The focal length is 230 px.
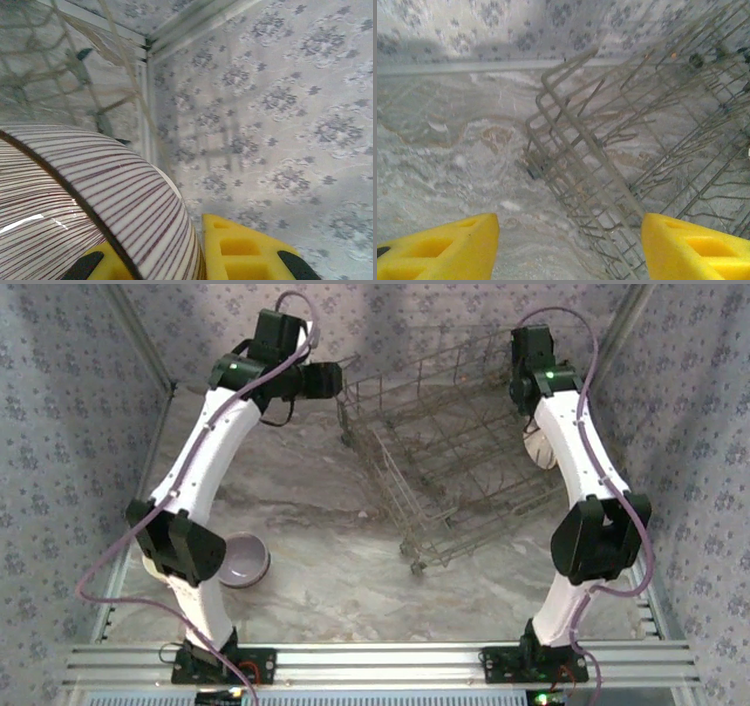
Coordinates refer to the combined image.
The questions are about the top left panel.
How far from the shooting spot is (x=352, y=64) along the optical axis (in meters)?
0.266

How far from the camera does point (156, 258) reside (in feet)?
0.166

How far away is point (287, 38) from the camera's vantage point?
12.59 inches

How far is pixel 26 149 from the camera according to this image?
0.047 meters

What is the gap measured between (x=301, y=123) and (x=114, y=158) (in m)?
0.296

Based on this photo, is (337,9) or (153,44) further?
(153,44)

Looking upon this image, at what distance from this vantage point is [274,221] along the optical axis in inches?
12.69

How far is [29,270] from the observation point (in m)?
0.111

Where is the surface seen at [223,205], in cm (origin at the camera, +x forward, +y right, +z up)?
(38.3, 6.0, -11.0)

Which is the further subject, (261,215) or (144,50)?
(144,50)

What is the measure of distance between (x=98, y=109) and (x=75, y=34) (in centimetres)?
12.1

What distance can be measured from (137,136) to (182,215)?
0.351 metres

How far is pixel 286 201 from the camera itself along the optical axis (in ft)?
1.027

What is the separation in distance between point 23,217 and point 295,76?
12.99 inches

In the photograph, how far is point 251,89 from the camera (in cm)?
35.7

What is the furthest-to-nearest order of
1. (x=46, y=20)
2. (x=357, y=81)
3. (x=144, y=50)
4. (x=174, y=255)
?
(x=144, y=50) > (x=46, y=20) > (x=357, y=81) > (x=174, y=255)

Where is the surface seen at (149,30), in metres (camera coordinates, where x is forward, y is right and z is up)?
(0.468, -0.077, 0.226)

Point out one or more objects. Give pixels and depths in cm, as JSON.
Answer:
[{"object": "striped cream bowl", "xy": [87, 192], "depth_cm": 4.7}]
